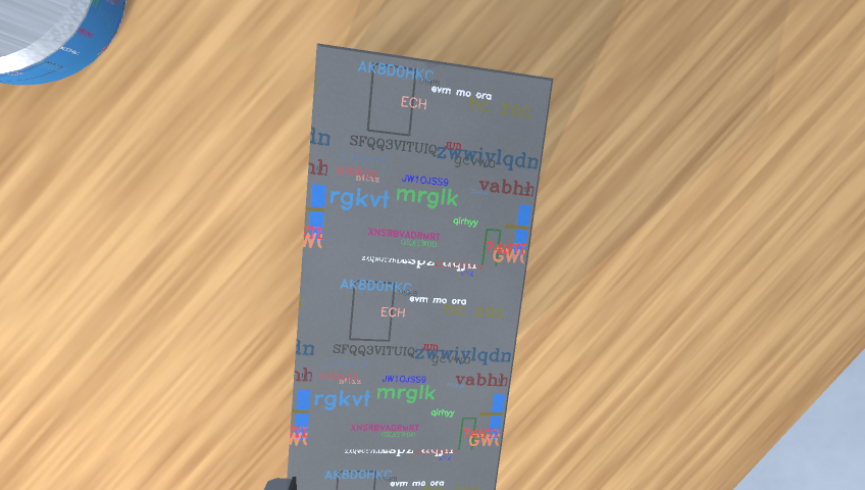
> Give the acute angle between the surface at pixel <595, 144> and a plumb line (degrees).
90
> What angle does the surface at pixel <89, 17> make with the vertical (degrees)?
1
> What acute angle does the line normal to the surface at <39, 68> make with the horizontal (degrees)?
0
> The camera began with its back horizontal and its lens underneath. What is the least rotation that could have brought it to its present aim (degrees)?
14
